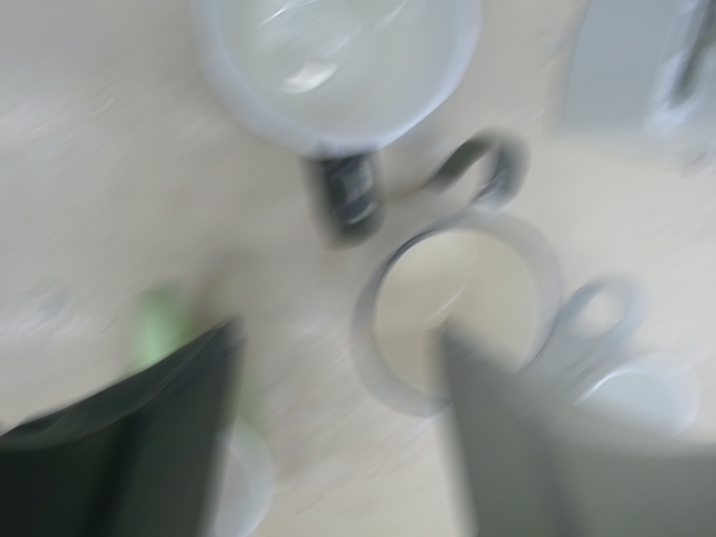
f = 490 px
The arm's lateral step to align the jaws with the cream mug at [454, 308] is 73 mm right.
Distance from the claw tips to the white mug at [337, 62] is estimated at 168 mm.
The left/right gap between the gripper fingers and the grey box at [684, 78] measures 157 mm right.
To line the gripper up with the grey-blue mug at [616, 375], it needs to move 137 mm right.
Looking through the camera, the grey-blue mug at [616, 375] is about 234 mm away.
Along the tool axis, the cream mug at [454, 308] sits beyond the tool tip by 106 mm.
